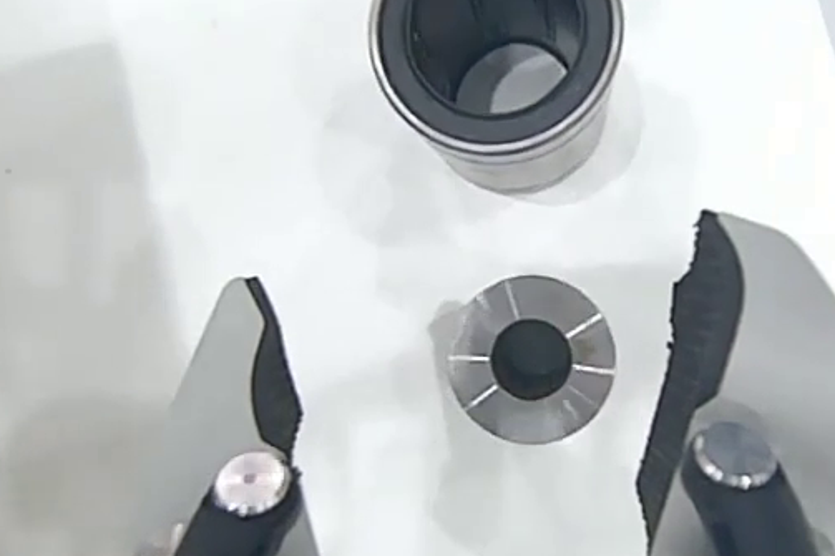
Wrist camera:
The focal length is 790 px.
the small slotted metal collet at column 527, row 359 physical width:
3.7 centimetres.
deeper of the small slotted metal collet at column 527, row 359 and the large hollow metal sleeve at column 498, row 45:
The large hollow metal sleeve.
